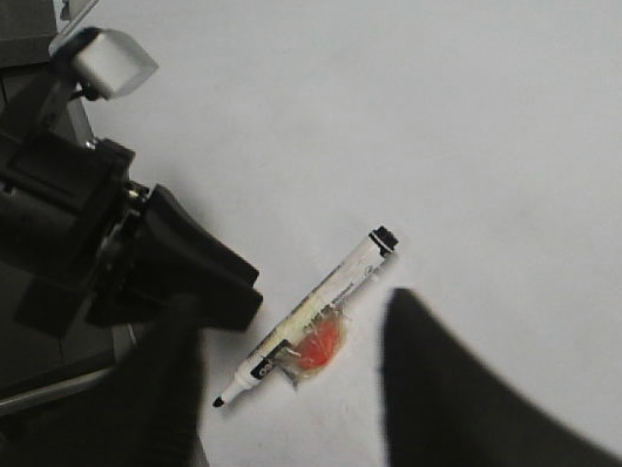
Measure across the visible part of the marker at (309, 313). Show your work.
Actual size ≈ 14.0 cm
Endpoints: (216, 406), (391, 233)
Size in the image = √((391 - 216)² + (406 - 233)²) = 246 px
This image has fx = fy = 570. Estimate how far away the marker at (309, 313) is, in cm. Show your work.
Distance = focal length · actual size / size in the image = 570 · 14.0 / 246 = 32.4 cm
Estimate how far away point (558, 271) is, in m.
0.26
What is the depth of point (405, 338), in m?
0.09
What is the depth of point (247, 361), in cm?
31.5
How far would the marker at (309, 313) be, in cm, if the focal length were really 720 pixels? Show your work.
Distance = focal length · actual size / size in the image = 720 · 14.0 / 246 = 41.0 cm
